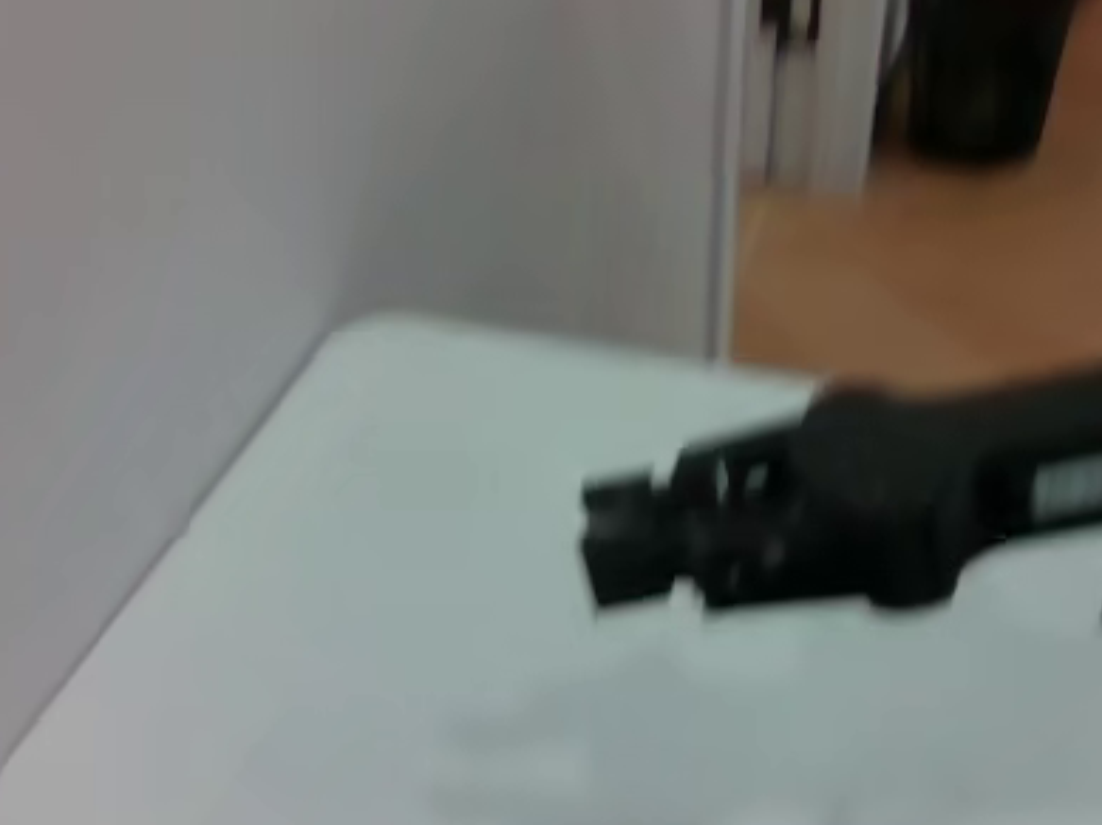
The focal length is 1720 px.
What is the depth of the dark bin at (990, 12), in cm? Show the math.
True size ≈ 18.0 cm
Opposite edges: (910, 54), (1057, 64)
Size in the image = √((1057 − 910)² + (64 − 54)²) = 147 px
Distance = focal length × true size / size in the image = 1720 × 18.0 / 147 = 210.6 cm
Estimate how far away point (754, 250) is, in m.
2.141
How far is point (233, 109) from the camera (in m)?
0.585
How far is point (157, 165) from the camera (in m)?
0.544
